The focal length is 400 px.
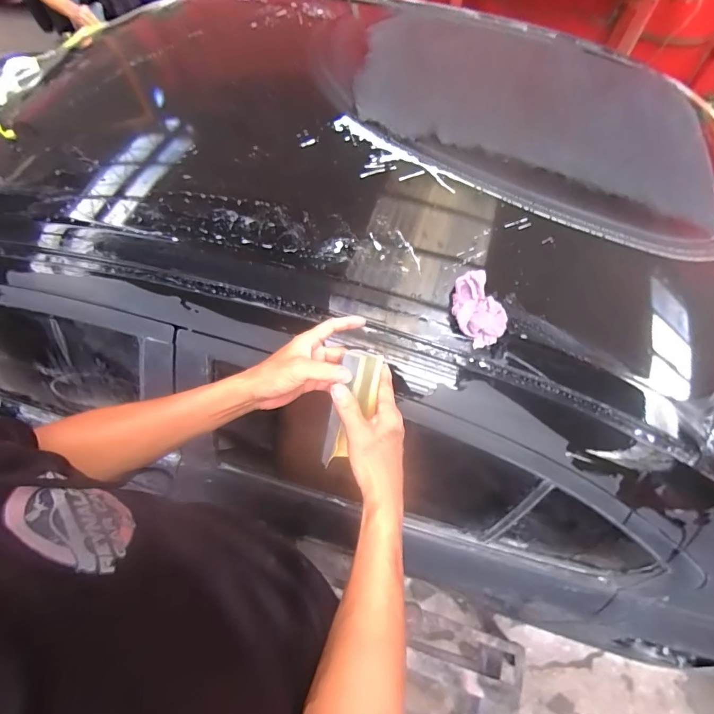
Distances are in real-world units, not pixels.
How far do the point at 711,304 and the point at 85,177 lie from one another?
7.215 ft

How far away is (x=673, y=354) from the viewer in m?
1.435

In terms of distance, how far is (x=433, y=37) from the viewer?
41.11 inches

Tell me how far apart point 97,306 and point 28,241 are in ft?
0.694

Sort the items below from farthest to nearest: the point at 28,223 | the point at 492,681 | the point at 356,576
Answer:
the point at 492,681 → the point at 28,223 → the point at 356,576

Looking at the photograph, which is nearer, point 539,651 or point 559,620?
point 559,620

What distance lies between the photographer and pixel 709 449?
66.1 cm

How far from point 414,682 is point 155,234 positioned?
1775 mm

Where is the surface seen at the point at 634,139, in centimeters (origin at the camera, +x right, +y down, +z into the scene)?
(68.9, -53.9, 100.2)

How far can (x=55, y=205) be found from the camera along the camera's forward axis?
77.5 centimetres

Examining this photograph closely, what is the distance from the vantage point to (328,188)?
1118 millimetres

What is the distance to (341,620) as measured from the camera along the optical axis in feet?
1.197

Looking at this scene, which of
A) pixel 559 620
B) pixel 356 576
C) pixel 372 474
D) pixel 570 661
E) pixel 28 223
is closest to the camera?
pixel 356 576

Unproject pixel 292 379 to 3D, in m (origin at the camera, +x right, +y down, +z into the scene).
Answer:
(-0.076, 0.026, 0.474)

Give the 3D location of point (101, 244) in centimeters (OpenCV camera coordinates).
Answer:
(-46.9, -20.7, 74.1)

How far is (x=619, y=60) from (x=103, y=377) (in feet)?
4.863

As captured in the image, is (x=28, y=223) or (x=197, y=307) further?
(x=28, y=223)

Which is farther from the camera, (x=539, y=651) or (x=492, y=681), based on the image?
(x=539, y=651)

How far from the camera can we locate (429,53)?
103.9 cm

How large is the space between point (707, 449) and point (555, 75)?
973mm

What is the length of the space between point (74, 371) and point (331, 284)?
1.918ft

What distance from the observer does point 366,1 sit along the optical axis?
110.0 centimetres

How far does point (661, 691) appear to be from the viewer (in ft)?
4.955
